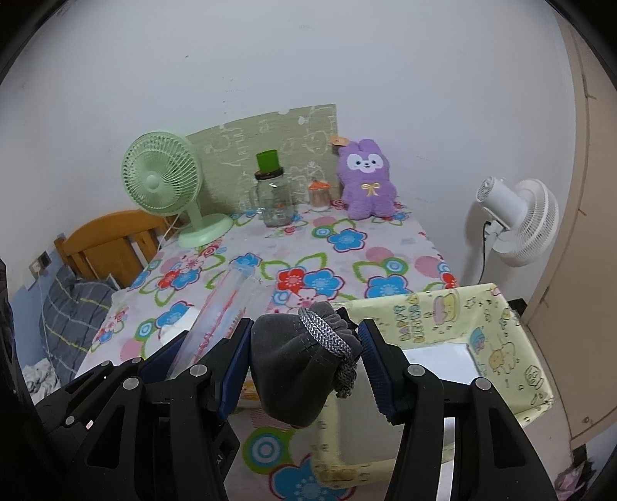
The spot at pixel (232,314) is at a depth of 149 millimeters.
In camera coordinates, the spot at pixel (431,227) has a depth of 718 millimeters.
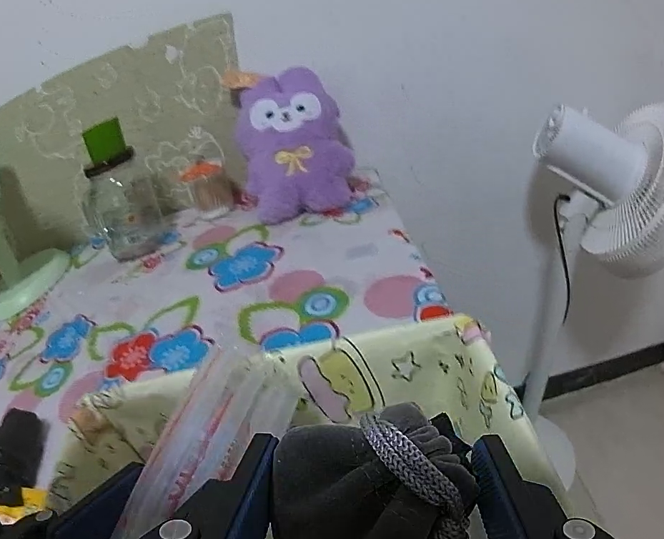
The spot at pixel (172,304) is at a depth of 433 millimeters.
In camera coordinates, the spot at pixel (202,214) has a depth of 614 millimeters.
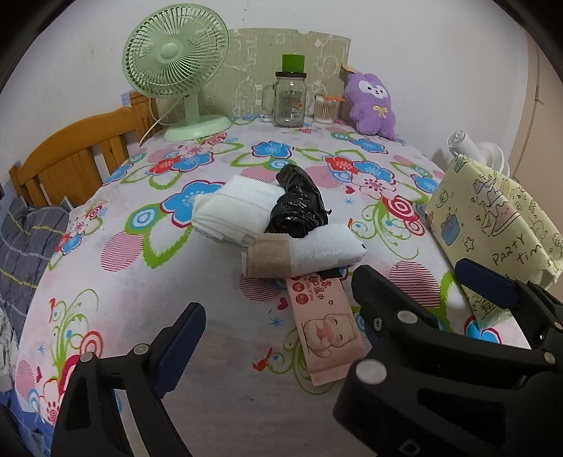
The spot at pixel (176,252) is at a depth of 183 millimeters.
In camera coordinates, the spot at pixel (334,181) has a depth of 279 millimeters.
